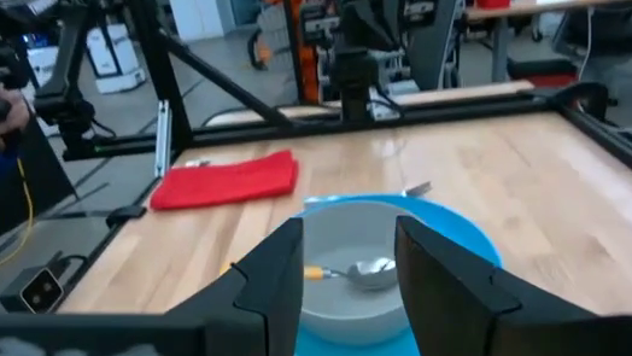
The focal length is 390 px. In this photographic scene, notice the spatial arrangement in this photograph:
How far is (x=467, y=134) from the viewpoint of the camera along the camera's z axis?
2.246 ft

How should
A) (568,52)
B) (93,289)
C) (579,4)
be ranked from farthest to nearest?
(568,52)
(579,4)
(93,289)

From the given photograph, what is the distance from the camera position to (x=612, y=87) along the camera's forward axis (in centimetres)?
279.0

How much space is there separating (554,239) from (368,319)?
254 millimetres

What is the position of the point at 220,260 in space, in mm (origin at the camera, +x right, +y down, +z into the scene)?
(-118, 101, 481)

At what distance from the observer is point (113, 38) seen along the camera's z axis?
4196 mm

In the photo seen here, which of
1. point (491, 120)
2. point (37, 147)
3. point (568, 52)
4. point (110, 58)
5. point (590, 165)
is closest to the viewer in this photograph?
point (590, 165)

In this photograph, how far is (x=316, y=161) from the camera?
677mm

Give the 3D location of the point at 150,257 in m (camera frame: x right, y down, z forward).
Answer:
(-0.215, 0.103, 0.503)

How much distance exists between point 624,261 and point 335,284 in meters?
0.289

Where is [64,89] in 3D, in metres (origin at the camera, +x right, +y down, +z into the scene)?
(-0.494, -0.173, 0.747)

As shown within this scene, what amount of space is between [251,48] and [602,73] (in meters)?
3.464

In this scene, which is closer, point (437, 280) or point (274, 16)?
point (437, 280)

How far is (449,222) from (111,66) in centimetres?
476.8

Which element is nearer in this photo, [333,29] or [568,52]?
[333,29]

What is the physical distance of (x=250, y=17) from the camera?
5.519 metres

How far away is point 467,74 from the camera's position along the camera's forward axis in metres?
3.393

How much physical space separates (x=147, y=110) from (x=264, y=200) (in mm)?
3638

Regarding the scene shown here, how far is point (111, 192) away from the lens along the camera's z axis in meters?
2.602

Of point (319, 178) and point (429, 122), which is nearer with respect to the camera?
point (319, 178)

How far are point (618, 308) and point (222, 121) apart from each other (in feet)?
2.487

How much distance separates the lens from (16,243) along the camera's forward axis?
219.8 cm

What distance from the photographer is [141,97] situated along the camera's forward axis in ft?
13.844
